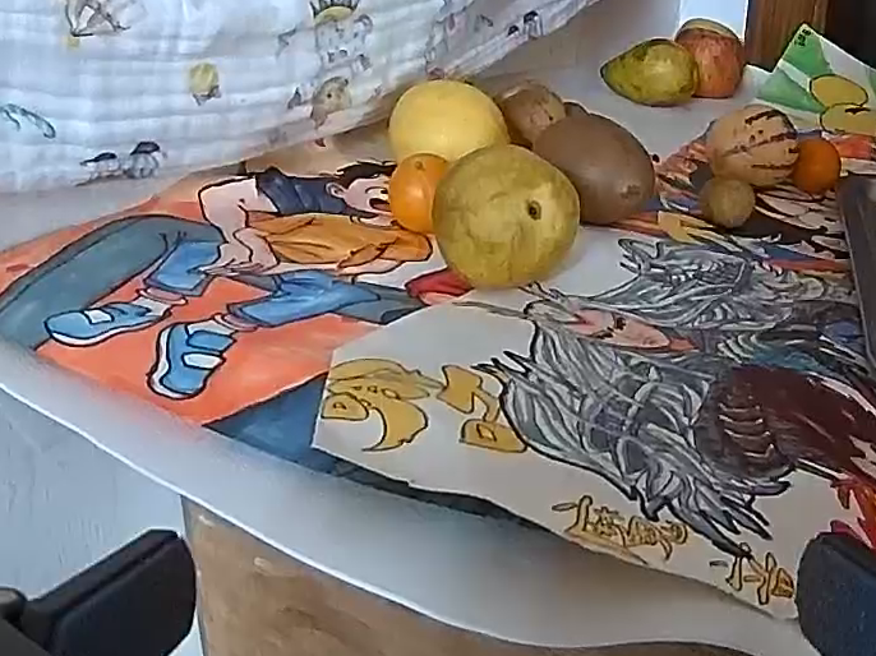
Horizontal centring requires the brown kiwi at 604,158 to move toward the left.
In camera directions, the brown kiwi at 604,158 must be moved to the yellow fruit at 505,216 by 4.6 centimetres left, 3.5 centimetres down and 9.1 centimetres back.
